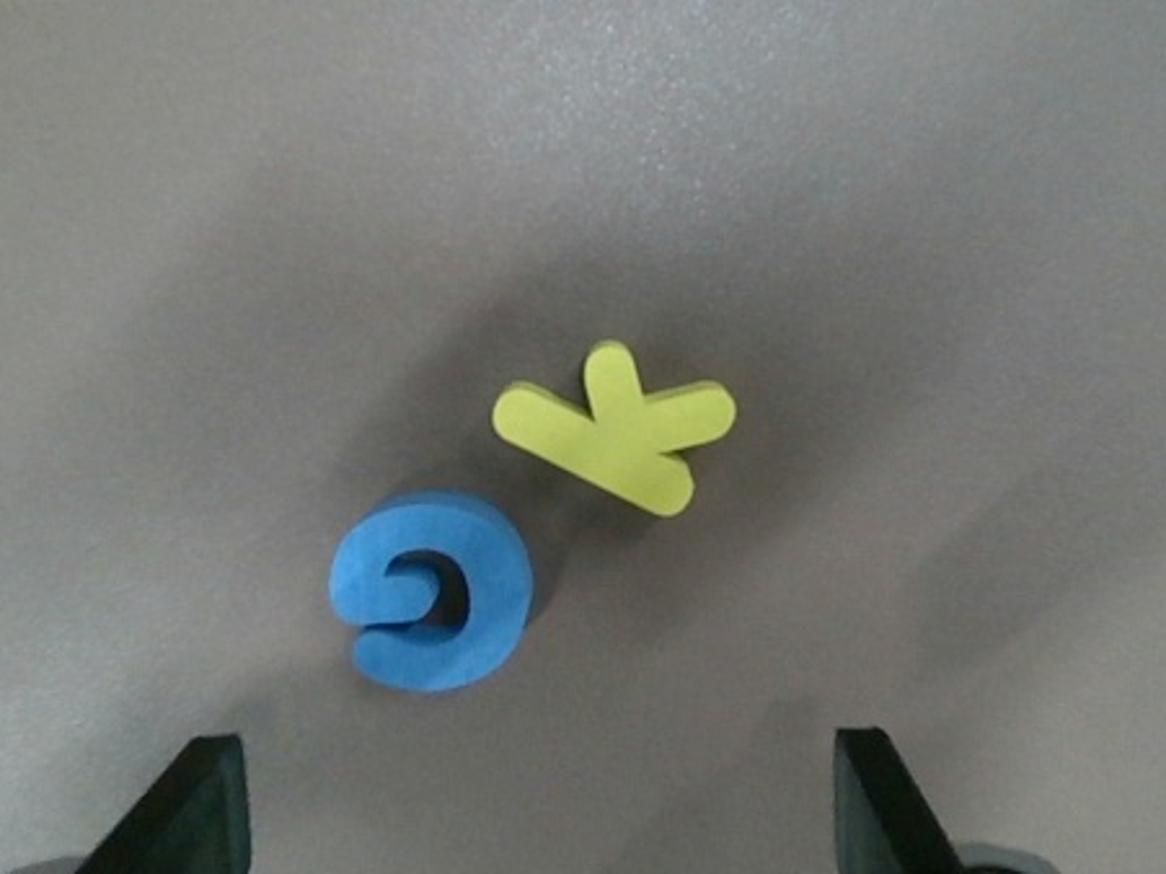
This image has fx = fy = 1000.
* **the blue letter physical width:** 3.0 cm.
